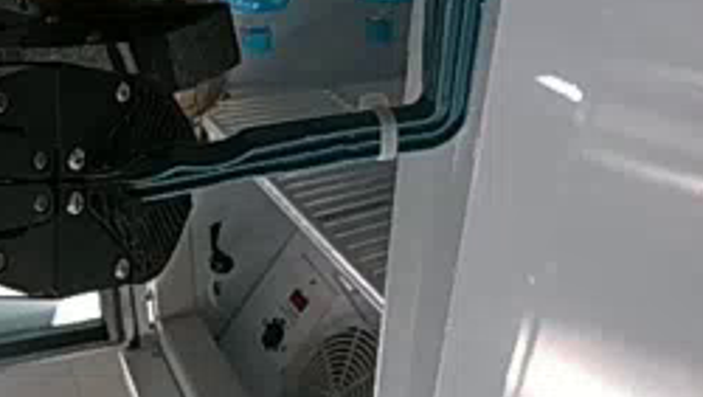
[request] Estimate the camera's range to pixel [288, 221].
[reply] 0.772 m.
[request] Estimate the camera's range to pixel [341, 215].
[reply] 0.461 m.
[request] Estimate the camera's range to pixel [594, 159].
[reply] 0.265 m.
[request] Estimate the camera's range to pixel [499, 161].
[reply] 0.230 m.
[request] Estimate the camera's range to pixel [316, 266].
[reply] 0.757 m.
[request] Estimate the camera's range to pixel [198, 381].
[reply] 0.708 m.
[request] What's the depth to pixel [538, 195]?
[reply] 0.254 m.
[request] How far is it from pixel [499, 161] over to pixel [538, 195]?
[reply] 0.035 m.
